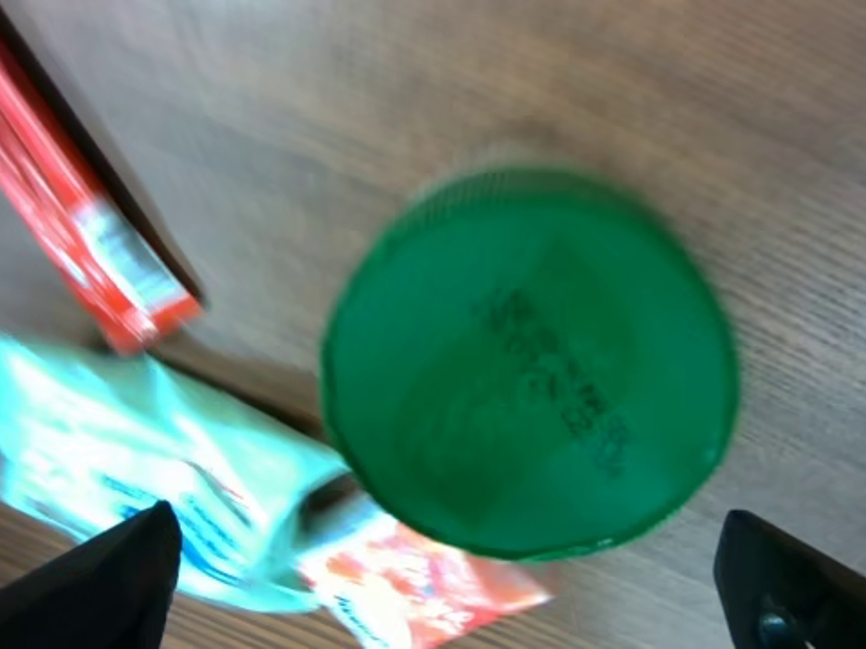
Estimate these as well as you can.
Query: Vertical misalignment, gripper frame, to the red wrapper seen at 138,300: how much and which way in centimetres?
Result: Up 0.3 cm
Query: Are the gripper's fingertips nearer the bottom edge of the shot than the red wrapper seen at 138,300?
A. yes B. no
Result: A. yes
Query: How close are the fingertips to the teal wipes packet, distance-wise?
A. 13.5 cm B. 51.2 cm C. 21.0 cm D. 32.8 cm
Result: A. 13.5 cm
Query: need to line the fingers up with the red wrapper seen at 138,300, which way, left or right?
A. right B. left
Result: B. left
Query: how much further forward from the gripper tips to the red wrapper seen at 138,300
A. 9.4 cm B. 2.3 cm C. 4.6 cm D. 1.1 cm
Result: A. 9.4 cm
